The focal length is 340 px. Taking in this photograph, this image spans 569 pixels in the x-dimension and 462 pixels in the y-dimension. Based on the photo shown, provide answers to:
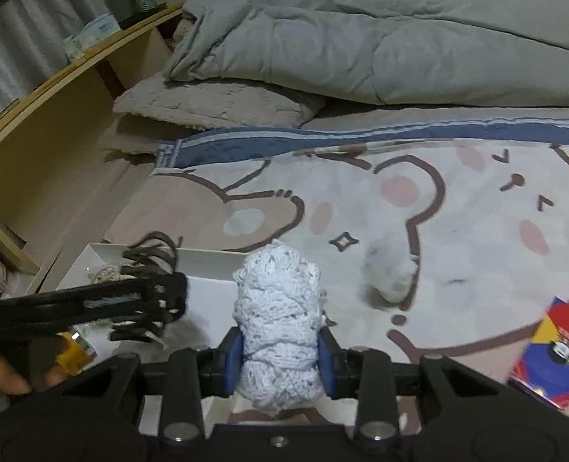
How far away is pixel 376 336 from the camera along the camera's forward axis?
0.290 m

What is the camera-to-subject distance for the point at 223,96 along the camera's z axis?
599mm

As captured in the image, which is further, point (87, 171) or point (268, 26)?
point (87, 171)

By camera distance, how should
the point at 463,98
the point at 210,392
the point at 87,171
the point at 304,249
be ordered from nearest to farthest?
the point at 210,392 < the point at 304,249 < the point at 463,98 < the point at 87,171

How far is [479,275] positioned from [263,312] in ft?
0.817

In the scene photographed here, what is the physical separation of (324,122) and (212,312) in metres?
0.443

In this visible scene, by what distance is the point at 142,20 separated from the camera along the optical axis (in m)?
0.767

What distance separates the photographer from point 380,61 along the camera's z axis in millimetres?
534

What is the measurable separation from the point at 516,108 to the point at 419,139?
250mm

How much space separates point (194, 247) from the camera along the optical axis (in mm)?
474

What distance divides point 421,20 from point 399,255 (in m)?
0.527

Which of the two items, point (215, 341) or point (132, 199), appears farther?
point (132, 199)

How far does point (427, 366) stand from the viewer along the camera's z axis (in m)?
0.080

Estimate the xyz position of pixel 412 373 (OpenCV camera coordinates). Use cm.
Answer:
(3.7, 4.0, 8.4)

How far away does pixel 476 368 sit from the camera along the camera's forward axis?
22.8cm

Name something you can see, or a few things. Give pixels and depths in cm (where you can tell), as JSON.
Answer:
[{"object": "wooden shelf", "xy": [27, 119]}, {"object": "cartoon bear blanket", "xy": [478, 232], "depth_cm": 31.5}, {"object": "clip", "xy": [149, 291], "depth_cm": 19.9}, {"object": "colourful carton", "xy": [555, 354], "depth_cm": 19.1}, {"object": "box", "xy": [207, 261], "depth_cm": 39.2}]

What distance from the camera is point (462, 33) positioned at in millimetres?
475

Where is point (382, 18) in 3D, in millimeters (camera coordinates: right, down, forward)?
(200, -439, 570)
